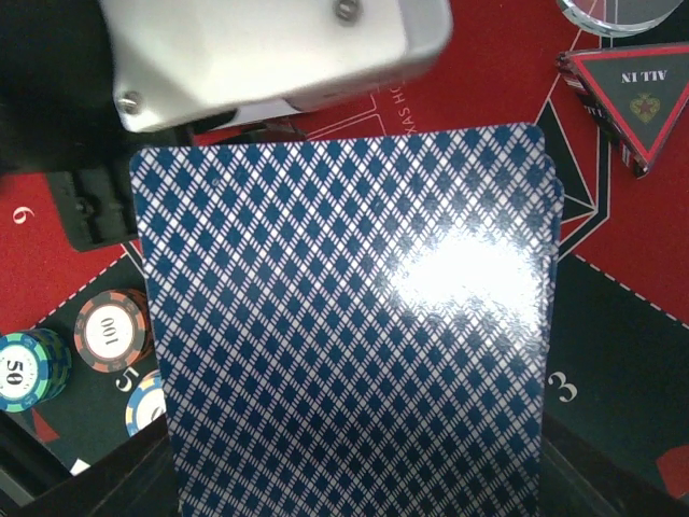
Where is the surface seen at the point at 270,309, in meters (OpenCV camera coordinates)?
(-0.011, 0.008, 0.065)

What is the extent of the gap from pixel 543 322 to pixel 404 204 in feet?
0.09

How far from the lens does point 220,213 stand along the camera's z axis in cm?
6.4

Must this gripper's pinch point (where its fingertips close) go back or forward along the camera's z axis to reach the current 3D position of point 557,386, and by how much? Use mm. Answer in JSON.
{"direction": "forward", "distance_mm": 96}

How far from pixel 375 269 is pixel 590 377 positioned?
174mm

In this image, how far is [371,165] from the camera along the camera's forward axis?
63 mm

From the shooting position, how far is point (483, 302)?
6.3cm

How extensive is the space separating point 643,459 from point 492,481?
0.17 meters

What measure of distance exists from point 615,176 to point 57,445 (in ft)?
1.04

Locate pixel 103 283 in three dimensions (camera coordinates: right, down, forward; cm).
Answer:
(-13.0, 1.3, 23.0)

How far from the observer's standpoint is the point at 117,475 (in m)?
0.06

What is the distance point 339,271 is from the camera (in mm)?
64

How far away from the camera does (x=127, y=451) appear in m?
0.07

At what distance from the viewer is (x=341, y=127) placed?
0.22 meters

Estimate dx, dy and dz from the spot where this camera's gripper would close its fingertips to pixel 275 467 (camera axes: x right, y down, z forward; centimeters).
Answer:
(-1.4, 0.1, -2.6)

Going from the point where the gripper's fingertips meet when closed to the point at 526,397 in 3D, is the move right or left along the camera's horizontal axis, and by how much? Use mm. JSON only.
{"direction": "right", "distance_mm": 26}

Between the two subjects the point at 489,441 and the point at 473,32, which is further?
the point at 473,32

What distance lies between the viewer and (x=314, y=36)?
0.08 meters

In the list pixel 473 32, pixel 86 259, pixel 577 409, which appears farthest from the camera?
pixel 86 259

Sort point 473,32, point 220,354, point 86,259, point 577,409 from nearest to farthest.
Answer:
point 220,354, point 577,409, point 473,32, point 86,259

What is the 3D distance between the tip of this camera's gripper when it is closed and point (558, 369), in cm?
13.8

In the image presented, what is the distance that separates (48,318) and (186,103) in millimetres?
202

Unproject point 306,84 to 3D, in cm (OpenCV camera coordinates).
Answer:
(-0.7, -3.5, 8.3)

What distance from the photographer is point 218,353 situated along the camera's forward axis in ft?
0.22

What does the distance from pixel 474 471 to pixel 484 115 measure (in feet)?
0.59

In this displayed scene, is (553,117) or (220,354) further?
(553,117)

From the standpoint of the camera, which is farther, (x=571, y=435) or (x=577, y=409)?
(x=577, y=409)
